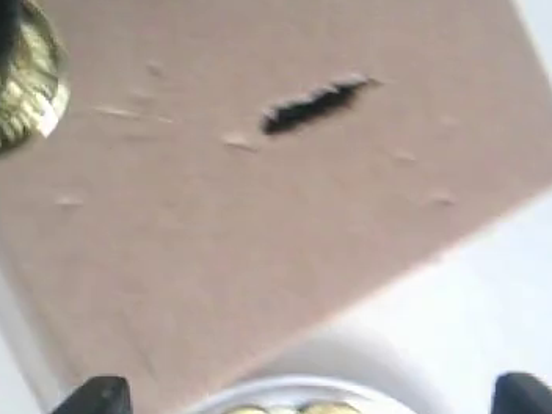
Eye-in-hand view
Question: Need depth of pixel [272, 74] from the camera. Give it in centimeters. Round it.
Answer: That's 25cm.

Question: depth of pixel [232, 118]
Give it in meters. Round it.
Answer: I'd say 0.25m.

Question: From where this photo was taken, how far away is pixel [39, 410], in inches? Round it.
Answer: It's about 12in away.

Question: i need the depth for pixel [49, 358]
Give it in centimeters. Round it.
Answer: 22cm or so.

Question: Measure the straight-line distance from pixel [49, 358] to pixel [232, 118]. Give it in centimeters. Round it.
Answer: ~9cm

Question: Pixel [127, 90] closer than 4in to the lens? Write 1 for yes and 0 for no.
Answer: 0

